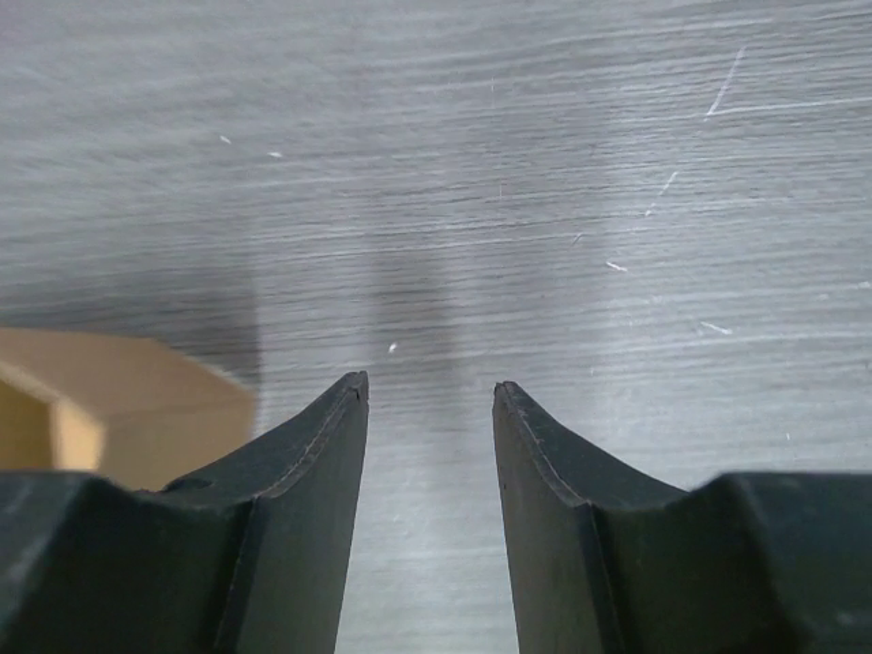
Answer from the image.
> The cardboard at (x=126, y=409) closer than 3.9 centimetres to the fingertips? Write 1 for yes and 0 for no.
0
